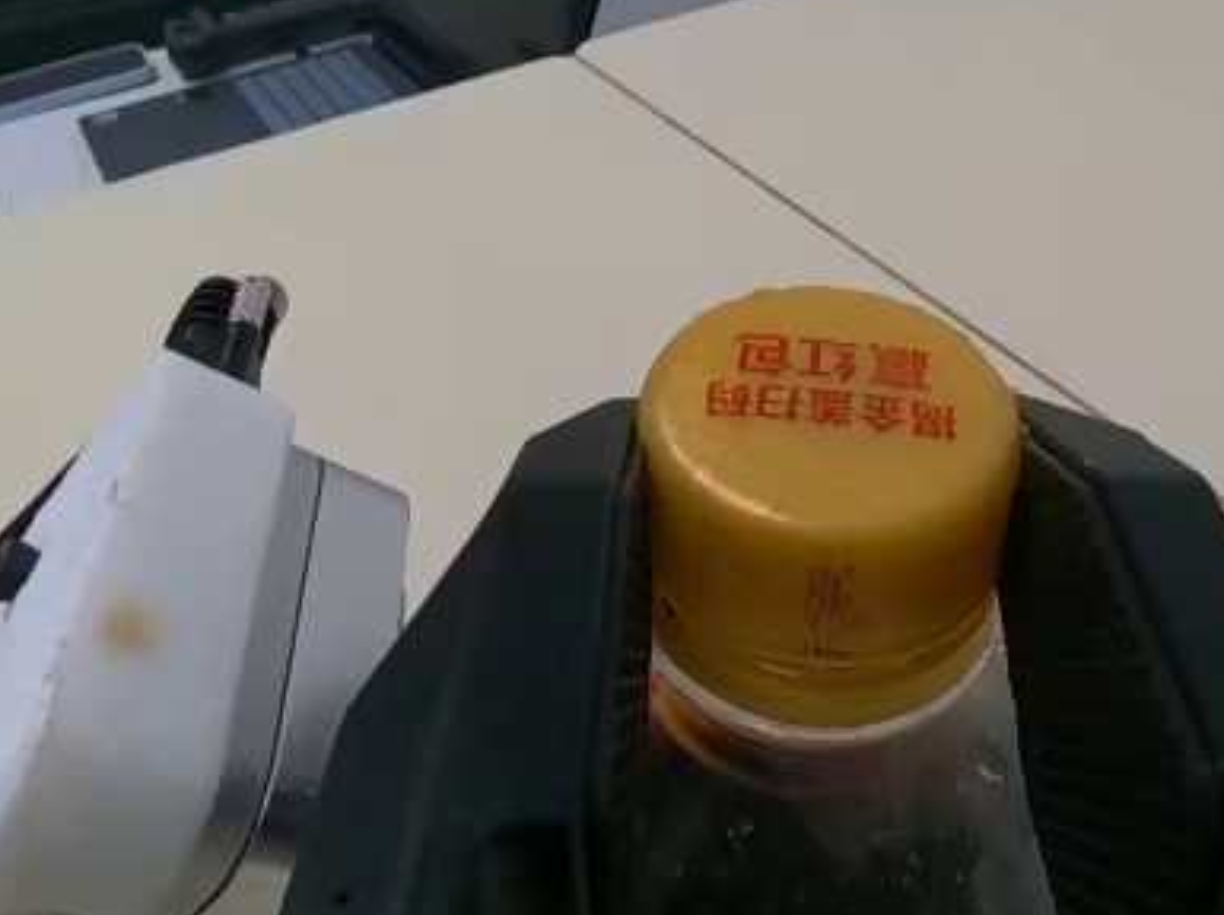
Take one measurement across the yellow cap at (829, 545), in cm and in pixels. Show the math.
Real size ≈ 3.2 cm
Endpoints: (829, 290), (829, 722)
Apparent size = 722 - 290 = 432 px
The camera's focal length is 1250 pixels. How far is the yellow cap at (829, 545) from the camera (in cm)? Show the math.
Distance = focal length * real size / apparent size = 1250 * 3.2 / 432 = 9.3 cm
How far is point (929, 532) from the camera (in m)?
0.080
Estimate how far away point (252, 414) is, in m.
0.113
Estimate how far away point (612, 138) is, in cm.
54.5
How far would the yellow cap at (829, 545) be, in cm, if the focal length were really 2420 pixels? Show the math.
Distance = focal length * real size / apparent size = 2420 * 3.2 / 432 = 17.9 cm
